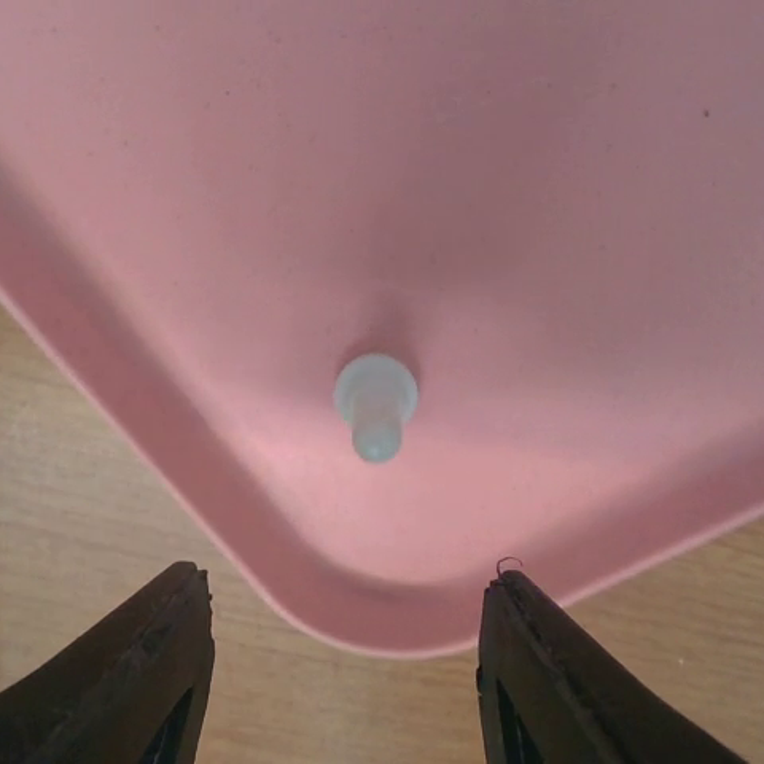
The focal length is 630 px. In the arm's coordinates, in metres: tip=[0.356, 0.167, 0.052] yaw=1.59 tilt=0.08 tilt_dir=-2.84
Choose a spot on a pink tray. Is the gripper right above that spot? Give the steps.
Pink tray: at (578, 207)
Going straight down, the gripper lands at: (356, 479)
Offset right in the picture ~ 0.038 m
Offset up in the picture ~ 0.055 m
Picture right, in the arm's axes = (cos(yaw), sin(yaw)) = (cos(1.59), sin(1.59)) = (-0.019, 1.000)
Picture up, in the arm's axes = (-sin(yaw), cos(yaw)) = (-1.000, -0.019)
Move = offset right * picture right + offset up * picture up = 0.038 * (-0.019, 1.000) + 0.055 * (-1.000, -0.019) = (-0.056, 0.037) m
New position = tip + move = (0.356, 0.167) + (-0.056, 0.037) = (0.300, 0.204) m
Distance to move = sqrt((-0.056)**2 + 0.037**2) = 0.067 m
Lined up (within 0.02 m)? 0.067 >= 0.02, so no
